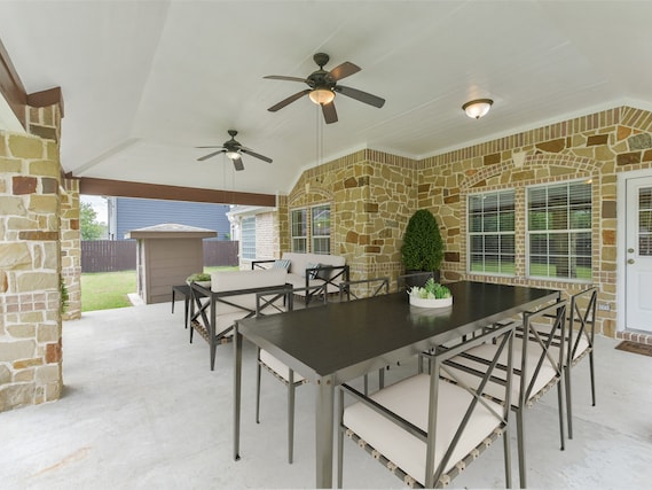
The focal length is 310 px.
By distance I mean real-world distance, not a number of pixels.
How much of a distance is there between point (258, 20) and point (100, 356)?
3828 millimetres

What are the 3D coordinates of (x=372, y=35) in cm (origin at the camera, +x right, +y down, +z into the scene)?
(40, -175, 258)

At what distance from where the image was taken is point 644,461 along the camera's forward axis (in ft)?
5.66

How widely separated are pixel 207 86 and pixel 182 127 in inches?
59.5

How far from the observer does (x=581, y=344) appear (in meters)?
2.29

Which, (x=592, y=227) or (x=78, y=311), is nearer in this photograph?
(x=592, y=227)

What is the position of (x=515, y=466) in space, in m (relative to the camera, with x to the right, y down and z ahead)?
(1.08, 1.26, 1.73)

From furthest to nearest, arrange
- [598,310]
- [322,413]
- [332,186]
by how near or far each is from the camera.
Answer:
[332,186]
[598,310]
[322,413]

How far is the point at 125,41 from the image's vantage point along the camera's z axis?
2.38 metres

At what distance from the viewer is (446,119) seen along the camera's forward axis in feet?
14.3

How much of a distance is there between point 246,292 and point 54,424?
1687 mm

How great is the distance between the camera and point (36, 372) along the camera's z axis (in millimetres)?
2591

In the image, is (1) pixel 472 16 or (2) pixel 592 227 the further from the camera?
(2) pixel 592 227

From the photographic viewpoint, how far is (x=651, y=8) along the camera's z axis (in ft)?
6.10

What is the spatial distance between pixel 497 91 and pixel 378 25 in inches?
73.9

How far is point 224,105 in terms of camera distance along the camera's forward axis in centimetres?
395

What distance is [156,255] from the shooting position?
698cm

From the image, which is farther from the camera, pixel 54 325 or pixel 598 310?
pixel 598 310

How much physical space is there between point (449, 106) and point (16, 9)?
396cm

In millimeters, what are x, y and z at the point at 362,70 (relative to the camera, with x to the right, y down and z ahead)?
(377, -1758, 3122)

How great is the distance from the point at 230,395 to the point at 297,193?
5579mm

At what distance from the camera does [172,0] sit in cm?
218

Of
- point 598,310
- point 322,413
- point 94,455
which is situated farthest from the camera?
point 598,310
